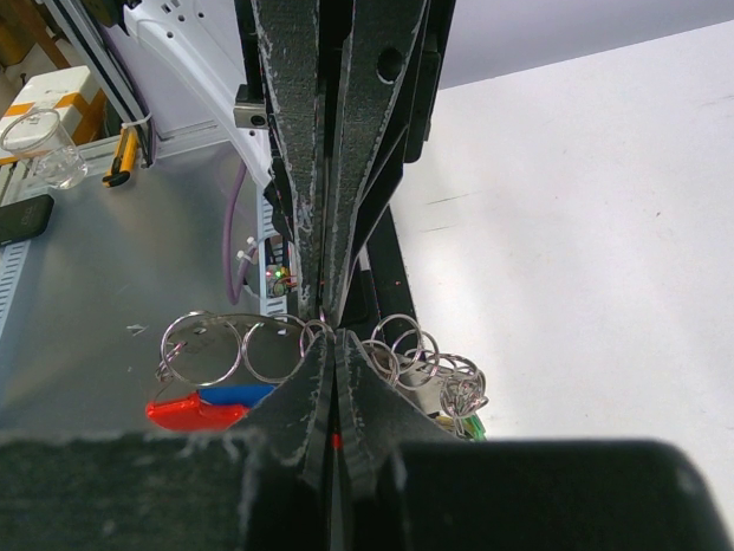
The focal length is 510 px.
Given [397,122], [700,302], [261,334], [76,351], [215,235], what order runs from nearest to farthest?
[261,334] → [397,122] → [700,302] → [76,351] → [215,235]

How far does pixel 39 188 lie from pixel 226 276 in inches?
15.76

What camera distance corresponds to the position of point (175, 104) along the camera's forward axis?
2.407ft

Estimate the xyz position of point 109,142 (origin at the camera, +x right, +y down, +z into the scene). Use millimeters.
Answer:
(-410, -211, 787)

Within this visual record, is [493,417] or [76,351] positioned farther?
[76,351]

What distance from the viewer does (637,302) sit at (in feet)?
1.621

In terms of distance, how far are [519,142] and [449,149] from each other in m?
0.085

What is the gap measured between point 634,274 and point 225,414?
46.7cm

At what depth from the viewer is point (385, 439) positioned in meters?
0.075

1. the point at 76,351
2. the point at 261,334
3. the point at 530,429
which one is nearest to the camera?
the point at 261,334

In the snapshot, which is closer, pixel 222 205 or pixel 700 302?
pixel 700 302

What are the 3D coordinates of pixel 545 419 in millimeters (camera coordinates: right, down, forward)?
(153, 124, 445)

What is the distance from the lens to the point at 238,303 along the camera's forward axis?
57.1cm

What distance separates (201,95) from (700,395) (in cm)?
50.5

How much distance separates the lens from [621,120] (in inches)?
24.96

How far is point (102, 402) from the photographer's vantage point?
52.2 cm

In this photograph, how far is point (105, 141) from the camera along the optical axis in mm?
791

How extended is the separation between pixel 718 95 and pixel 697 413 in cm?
41.3

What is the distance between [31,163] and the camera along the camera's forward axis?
31.21 inches

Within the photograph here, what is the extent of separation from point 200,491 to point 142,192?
0.754 metres

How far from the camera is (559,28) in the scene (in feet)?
2.306

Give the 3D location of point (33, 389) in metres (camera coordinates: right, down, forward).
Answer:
(-0.373, 0.127, 0.546)

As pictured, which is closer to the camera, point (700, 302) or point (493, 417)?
point (493, 417)
